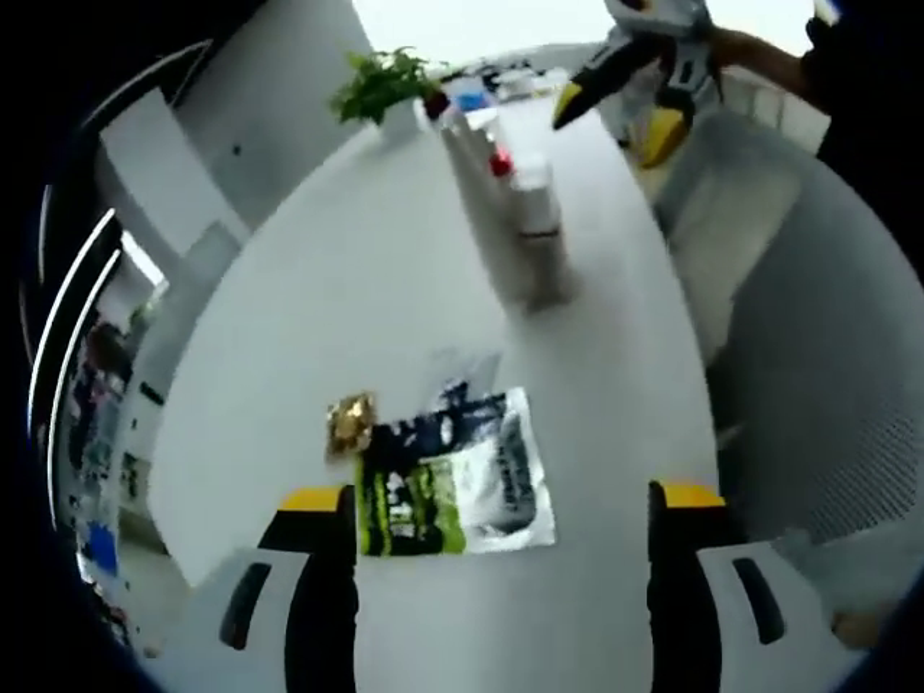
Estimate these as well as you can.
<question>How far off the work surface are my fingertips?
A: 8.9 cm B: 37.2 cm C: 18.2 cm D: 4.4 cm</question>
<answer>A</answer>
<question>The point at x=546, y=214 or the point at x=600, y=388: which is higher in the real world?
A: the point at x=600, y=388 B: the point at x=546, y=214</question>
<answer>B</answer>
